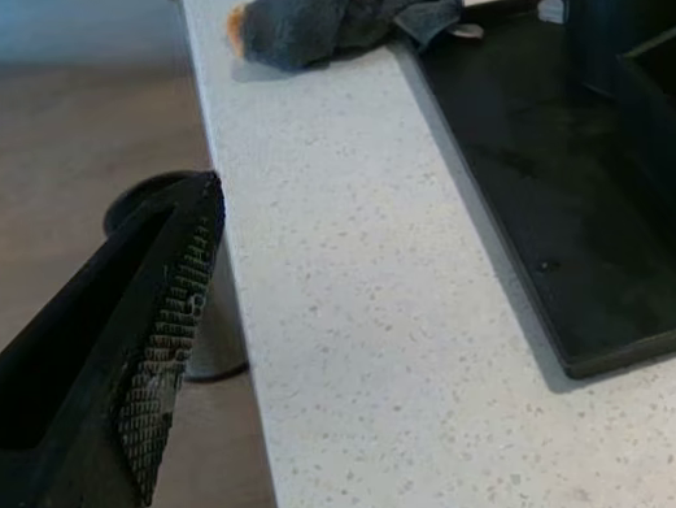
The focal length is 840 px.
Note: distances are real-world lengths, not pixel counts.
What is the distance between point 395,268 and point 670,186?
160mm

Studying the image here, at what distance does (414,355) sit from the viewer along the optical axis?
0.422m

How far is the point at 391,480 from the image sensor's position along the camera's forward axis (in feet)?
1.219

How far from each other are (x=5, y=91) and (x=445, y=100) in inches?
89.76

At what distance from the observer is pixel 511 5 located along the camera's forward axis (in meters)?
0.641

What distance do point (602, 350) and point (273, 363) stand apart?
0.167 metres

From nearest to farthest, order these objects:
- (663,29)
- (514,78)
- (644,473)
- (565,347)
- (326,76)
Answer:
(644,473) → (565,347) → (663,29) → (514,78) → (326,76)

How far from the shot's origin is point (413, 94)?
599mm

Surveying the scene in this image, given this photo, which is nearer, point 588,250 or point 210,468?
point 588,250

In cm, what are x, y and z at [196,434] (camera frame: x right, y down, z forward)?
(-23.8, 31.0, 149.9)

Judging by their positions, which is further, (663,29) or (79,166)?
(79,166)

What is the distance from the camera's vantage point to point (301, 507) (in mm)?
373

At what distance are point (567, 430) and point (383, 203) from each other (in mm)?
199

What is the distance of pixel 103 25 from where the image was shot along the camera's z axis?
9.088 ft

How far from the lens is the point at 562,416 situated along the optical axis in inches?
14.78

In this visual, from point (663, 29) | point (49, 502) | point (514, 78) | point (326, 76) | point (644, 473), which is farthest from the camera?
point (326, 76)

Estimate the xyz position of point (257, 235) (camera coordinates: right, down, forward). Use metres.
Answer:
(-0.047, -0.011, 0.518)

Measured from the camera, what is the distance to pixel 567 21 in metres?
0.557

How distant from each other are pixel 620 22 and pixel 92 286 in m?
0.479

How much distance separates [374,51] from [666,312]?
0.342 m

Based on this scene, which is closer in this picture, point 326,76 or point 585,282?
point 585,282

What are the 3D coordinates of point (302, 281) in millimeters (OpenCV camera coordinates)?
(-19, 15, 480)

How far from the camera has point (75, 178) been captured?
215.4 cm
